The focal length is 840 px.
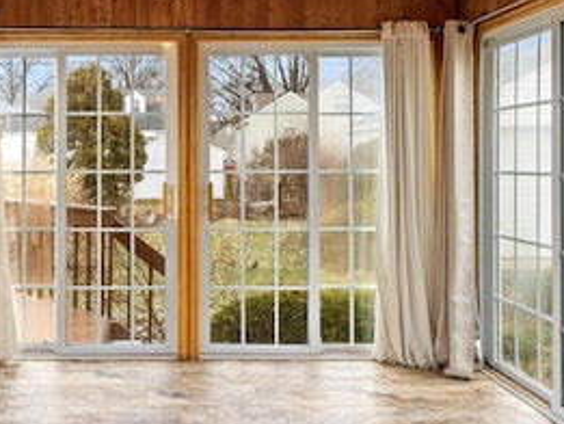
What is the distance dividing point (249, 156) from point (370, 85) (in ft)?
2.98

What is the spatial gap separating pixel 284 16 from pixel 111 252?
6.12 ft

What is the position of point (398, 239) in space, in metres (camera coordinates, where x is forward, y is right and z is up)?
(5.29, 0.70, -0.16)

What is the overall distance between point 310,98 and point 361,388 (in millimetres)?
1828

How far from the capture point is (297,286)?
553cm

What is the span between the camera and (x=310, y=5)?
207 inches

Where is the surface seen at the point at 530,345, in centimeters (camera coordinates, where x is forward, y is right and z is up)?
(489, 134, -72)

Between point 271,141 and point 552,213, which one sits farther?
point 271,141

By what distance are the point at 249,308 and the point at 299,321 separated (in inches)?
13.1

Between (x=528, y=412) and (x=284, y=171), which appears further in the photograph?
(x=284, y=171)

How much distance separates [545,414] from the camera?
4536 mm

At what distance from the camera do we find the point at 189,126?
5234mm

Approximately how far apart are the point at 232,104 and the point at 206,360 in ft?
5.37

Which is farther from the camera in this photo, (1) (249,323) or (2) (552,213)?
(1) (249,323)

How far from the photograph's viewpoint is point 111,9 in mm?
5082

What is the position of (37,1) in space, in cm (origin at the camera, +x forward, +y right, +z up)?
(503, -153, 132)

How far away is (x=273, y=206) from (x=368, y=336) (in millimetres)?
1047

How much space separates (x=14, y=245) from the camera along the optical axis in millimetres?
5267

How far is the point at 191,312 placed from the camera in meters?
5.31

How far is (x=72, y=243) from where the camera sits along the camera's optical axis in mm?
5310

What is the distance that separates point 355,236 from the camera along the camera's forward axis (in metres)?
5.54
